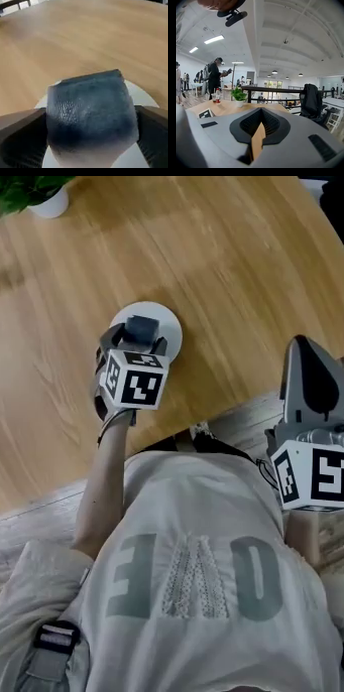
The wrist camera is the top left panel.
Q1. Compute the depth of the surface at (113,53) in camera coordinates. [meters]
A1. 0.223 m

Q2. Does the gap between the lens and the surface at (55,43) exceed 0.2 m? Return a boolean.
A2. true

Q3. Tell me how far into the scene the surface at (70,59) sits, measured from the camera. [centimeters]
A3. 22.2 cm

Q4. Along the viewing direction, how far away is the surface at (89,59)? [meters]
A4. 0.218 m

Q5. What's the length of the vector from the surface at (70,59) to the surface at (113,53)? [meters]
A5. 0.084 m

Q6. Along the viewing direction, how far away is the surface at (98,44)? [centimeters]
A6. 24.4 cm

